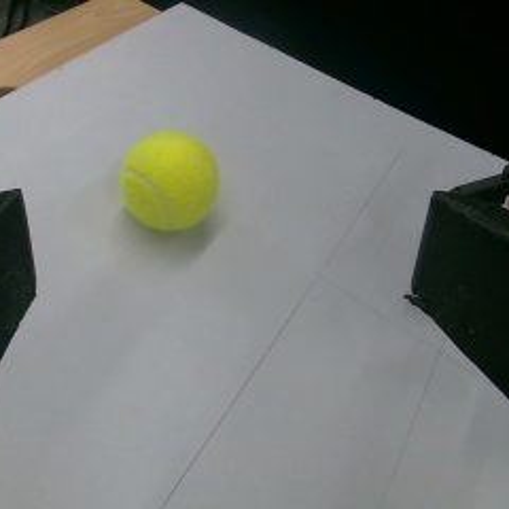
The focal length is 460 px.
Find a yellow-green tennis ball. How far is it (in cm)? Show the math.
Position in the image: (170, 177)
Opposite edges: (169, 132), (169, 230)
Size in the image = 230 − 132 = 98 px
Physical size ≈ 6.3 cm
Depth = focal length × physical size ÷ size in the image = 460 × 6.3 ÷ 98 = 29.6 cm
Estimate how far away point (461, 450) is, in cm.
26.5
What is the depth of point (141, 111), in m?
0.411
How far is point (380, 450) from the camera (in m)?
0.258
